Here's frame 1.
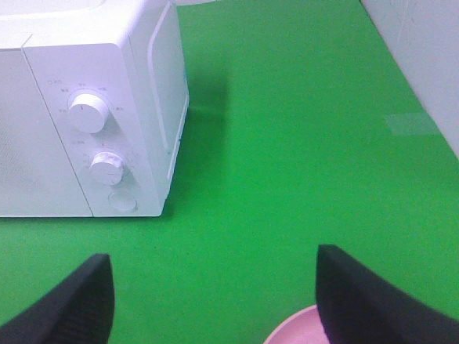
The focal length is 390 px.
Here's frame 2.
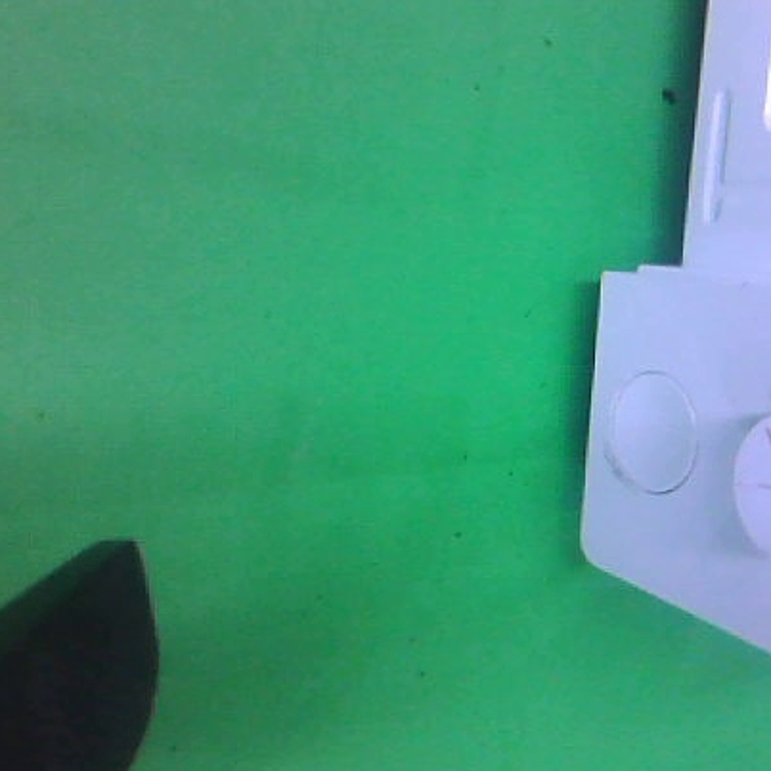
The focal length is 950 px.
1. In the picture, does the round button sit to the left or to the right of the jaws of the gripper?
Right
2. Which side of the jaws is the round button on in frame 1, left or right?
Left
